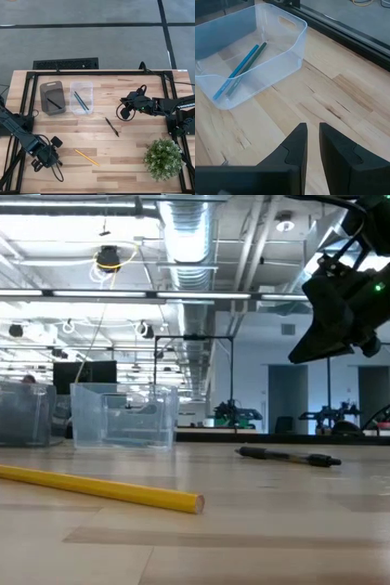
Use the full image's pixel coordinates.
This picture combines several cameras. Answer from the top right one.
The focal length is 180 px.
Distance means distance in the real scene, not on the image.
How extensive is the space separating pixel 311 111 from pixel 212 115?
156 mm

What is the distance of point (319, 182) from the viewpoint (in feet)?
0.673

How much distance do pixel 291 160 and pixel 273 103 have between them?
9.00 inches

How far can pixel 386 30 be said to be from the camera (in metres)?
2.061

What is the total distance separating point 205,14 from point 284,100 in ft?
1.342

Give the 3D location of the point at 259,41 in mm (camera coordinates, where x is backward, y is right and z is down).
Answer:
(-407, -76, -128)

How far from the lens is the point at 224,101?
0.277 meters

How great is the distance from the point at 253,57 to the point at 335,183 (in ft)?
1.054

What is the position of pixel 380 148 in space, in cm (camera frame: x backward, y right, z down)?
(-22.8, 11.6, 6.7)

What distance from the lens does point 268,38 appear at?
407mm

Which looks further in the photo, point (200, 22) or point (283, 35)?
point (200, 22)

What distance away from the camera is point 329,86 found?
30.7 cm

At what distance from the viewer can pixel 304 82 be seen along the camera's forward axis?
0.317 meters

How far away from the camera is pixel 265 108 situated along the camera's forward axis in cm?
28.2

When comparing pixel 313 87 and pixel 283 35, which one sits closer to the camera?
pixel 313 87

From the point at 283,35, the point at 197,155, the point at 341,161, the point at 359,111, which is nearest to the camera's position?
the point at 341,161

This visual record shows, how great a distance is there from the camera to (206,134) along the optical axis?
25.7 cm
